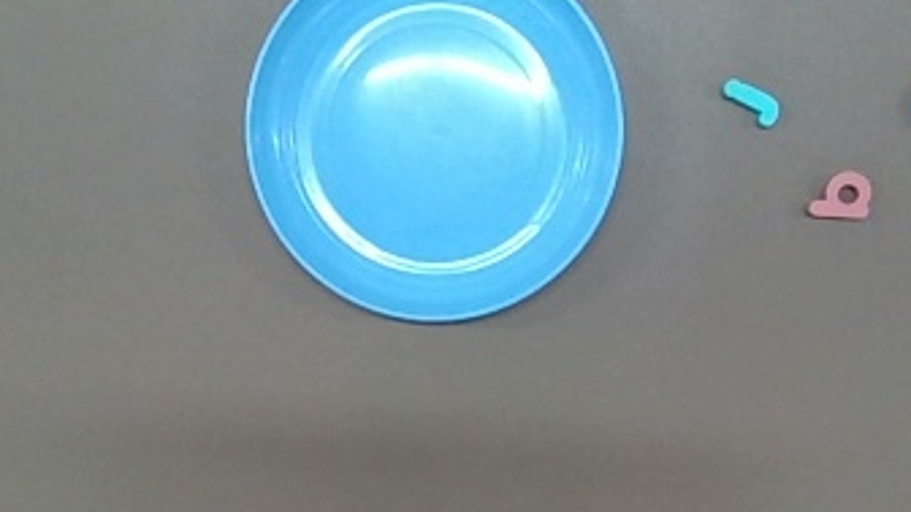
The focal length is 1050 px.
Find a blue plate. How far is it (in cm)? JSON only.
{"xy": [437, 90], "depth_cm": 56.1}
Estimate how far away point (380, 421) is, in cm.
60.0
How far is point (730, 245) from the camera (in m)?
0.58
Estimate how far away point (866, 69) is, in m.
0.56
